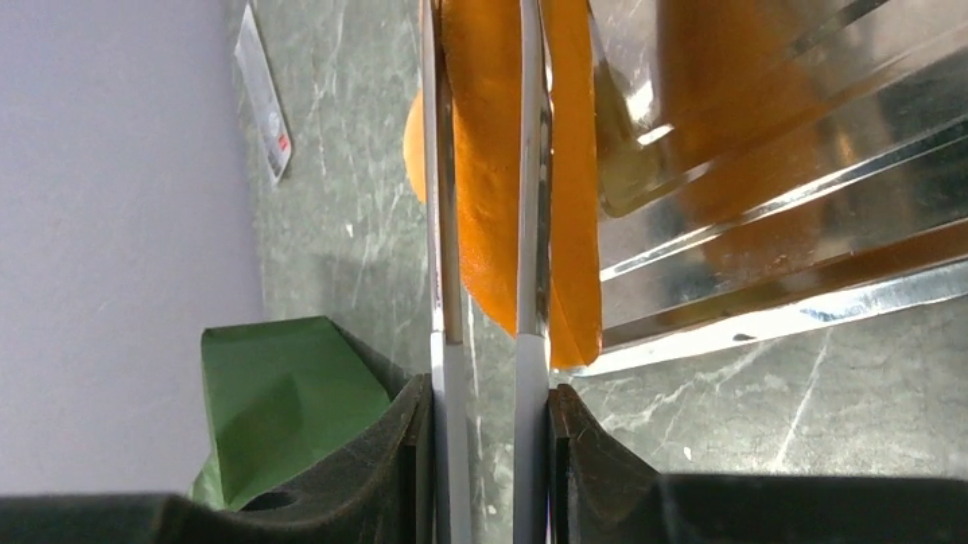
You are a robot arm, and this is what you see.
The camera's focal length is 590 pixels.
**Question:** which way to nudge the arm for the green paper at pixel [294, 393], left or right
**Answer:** left

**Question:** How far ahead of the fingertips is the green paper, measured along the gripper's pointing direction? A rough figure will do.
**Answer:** approx. 16 cm

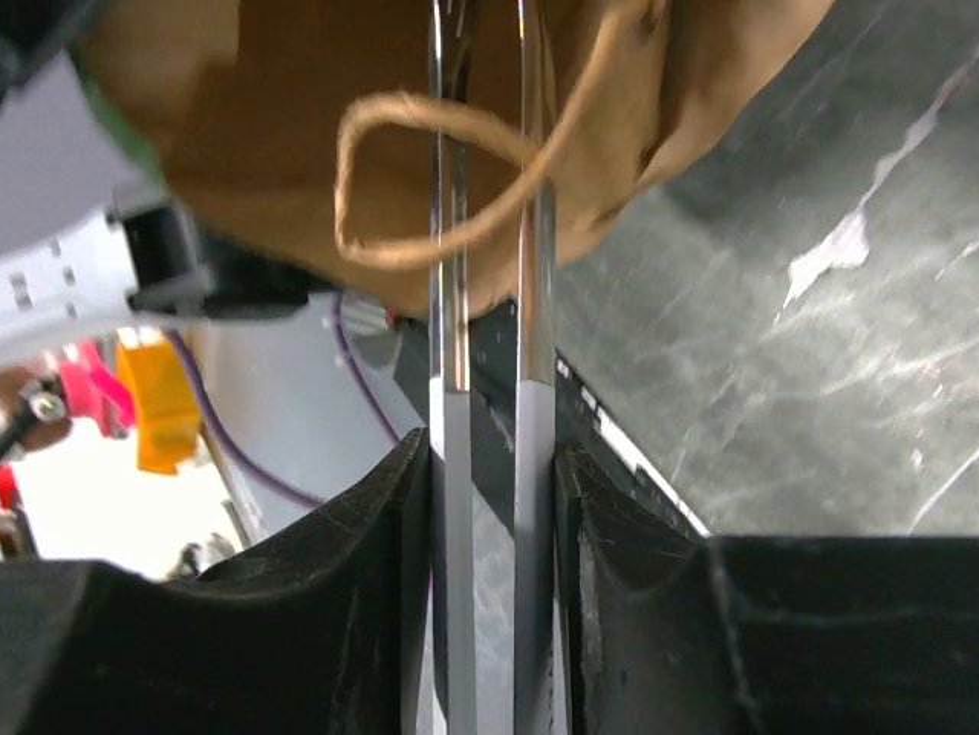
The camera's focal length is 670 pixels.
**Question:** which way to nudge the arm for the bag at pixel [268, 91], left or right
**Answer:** left

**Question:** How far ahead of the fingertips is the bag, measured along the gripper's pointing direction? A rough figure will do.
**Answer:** approx. 10 cm

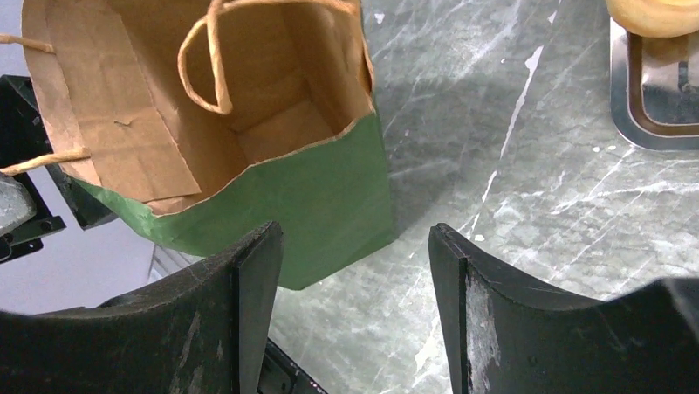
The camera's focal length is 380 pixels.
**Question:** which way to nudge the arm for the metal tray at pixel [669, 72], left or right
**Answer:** right

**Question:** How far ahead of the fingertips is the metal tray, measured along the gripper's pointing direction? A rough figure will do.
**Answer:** approx. 15 cm

